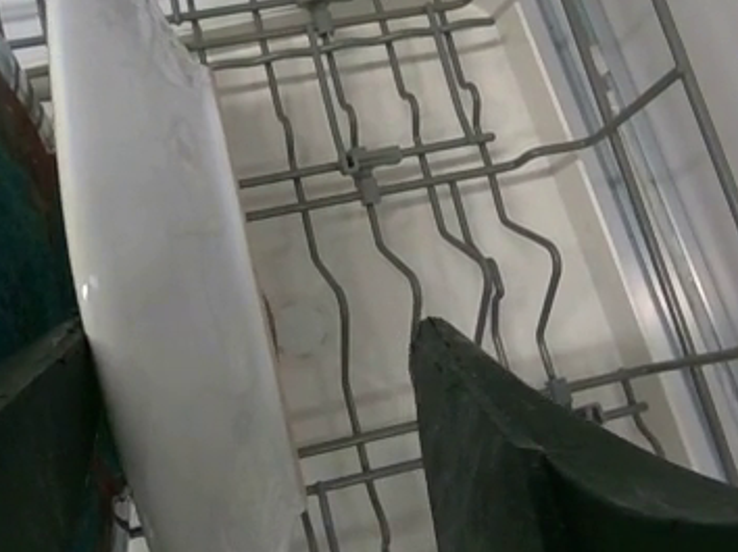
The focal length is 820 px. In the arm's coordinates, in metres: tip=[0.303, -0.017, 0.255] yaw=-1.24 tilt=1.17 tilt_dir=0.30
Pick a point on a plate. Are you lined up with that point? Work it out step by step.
Plate: pixel (155, 226)
Where the gripper would land if lowered vertically: (253, 347)
Offset right in the image ≈ -0.019 m
Offset up in the image ≈ 0.019 m
Image right, in the arm's axes = (cos(yaw), sin(yaw)) = (cos(-1.24), sin(-1.24)) = (0.325, -0.946)
Image up, in the arm's axes = (-sin(yaw), cos(yaw)) = (0.946, 0.325)
Move = offset right · image right + offset up · image up = -0.019 · (0.325, -0.946) + 0.019 · (0.946, 0.325) = (0.012, 0.024) m
New position = tip + move = (0.303, -0.017) + (0.012, 0.024) = (0.315, 0.007) m
Distance to move = √(0.012² + 0.024²) = 0.027 m
Lined up (within 0.02 m)? 0.027 ≥ 0.02, so no
